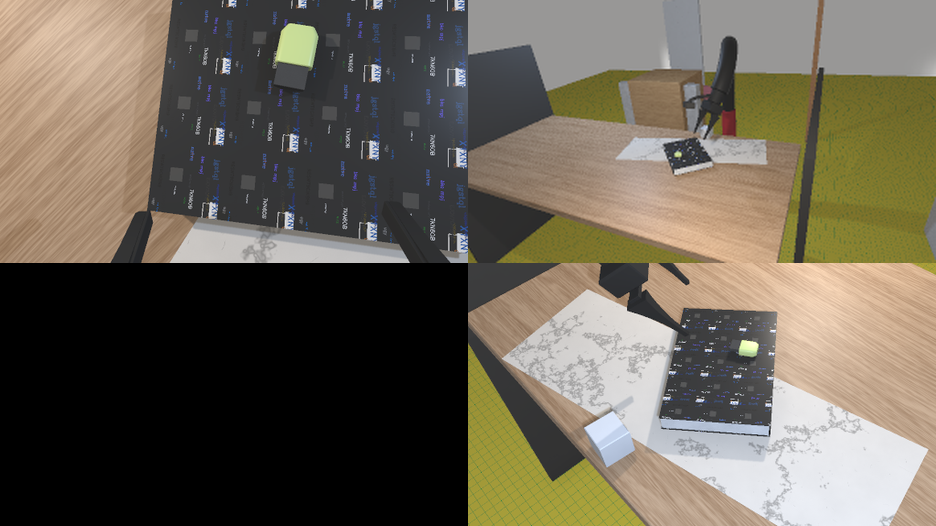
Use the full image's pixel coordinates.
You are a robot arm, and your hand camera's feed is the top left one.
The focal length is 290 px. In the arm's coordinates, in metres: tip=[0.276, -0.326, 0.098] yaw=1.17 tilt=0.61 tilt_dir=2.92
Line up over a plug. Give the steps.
Plug: pixel (295, 56)
Spot straight below the gripper: (270, 184)
Gap right in the picture ≈ 0.022 m
Gap up in the picture ≈ 0.086 m
Picture right, in the arm's axes = (cos(yaw), sin(yaw)) = (cos(1.17), sin(1.17)) = (0.390, 0.921)
Picture up, in the arm's axes = (-sin(yaw), cos(yaw)) = (-0.921, 0.390)
Move = gap right · picture right + gap up · picture up = 0.022 · (0.390, 0.921) + 0.086 · (-0.921, 0.390) = (-0.071, 0.054) m
New position = tip + move = (0.276, -0.326) + (-0.071, 0.054) = (0.205, -0.272) m
Length of the move = √((-0.071)² + 0.054²) = 0.089 m
Lined up already (within 0.02 m)? 0.089 ≥ 0.02, so no
